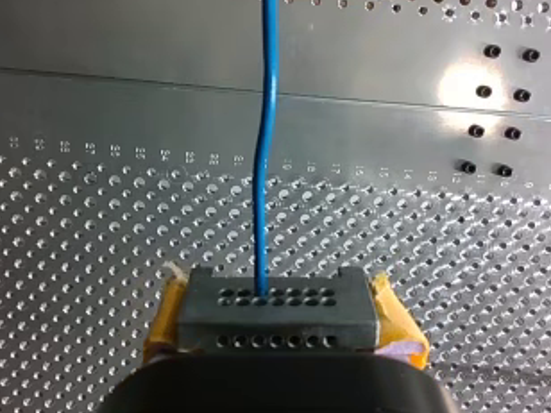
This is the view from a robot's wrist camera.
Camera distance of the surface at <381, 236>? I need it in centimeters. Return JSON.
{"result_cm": 46.0}
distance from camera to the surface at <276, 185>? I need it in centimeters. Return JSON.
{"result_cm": 44.6}
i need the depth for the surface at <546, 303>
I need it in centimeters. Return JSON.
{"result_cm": 48.2}
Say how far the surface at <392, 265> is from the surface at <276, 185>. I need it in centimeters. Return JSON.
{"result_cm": 12.4}
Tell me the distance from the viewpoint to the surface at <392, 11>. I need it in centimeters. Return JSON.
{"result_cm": 40.9}
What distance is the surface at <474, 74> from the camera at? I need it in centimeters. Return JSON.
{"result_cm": 42.3}
